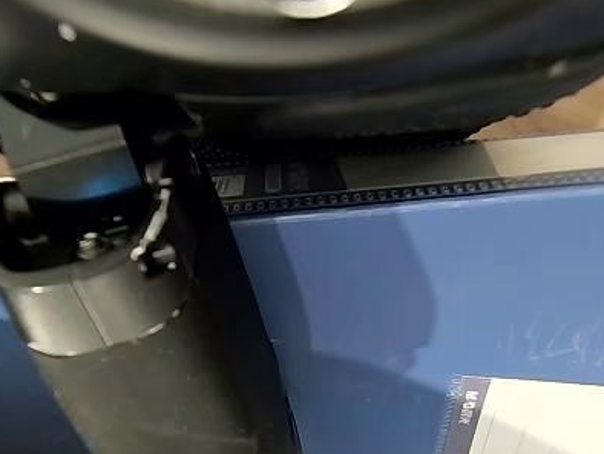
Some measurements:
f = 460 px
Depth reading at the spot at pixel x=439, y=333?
8.3 cm
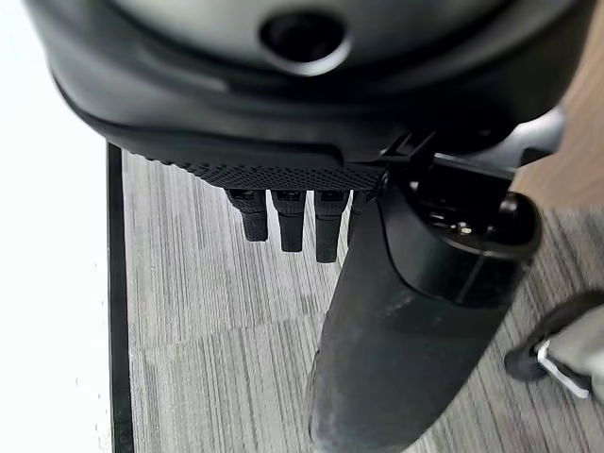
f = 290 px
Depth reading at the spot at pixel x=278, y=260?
54.9 cm
